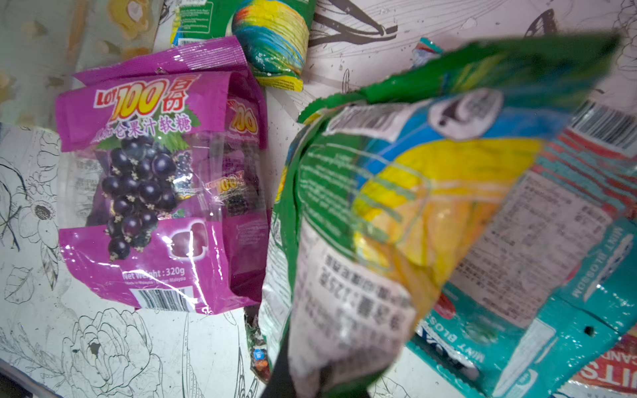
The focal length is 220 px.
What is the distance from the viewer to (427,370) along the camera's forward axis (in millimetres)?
181

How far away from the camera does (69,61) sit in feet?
0.521

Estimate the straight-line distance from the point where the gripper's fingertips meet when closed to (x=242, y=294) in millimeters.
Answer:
73

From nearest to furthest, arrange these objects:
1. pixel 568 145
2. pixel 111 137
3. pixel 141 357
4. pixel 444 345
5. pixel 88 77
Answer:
pixel 568 145 → pixel 444 345 → pixel 111 137 → pixel 88 77 → pixel 141 357

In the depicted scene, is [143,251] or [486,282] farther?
[143,251]

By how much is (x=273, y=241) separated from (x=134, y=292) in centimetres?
12.8

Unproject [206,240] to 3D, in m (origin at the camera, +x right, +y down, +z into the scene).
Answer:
(-0.069, 0.028, 0.145)

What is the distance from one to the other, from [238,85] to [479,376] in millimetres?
217

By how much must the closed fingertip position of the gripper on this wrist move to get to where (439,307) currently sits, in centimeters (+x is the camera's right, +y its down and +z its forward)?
(6.7, 0.5, 2.2)

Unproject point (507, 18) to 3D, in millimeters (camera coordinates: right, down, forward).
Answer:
(142, -119, 163)

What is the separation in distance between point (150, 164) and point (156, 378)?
22.0cm

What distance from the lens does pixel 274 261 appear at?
0.359 feet

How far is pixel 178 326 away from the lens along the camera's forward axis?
224mm

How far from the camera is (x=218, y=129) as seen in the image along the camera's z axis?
0.136m

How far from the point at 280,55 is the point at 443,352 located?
204 mm

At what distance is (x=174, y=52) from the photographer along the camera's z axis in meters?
0.157

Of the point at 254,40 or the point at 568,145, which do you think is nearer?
the point at 568,145

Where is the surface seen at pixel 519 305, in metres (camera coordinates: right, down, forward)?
(0.096, 0.049, 0.104)

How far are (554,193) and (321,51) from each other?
6.82 inches

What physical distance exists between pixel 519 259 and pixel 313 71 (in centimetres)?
17.9

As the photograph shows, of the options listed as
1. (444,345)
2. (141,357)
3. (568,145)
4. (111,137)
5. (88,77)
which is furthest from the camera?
(141,357)

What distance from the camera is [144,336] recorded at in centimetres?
23.2

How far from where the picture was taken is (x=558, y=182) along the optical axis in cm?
9.5

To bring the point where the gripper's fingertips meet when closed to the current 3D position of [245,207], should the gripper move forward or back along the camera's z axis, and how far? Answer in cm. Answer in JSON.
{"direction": "forward", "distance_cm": 5.7}

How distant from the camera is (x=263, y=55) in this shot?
16.6 centimetres

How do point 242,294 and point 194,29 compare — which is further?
point 194,29

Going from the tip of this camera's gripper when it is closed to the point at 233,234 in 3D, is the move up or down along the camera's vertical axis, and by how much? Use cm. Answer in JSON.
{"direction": "up", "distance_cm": 2.6}
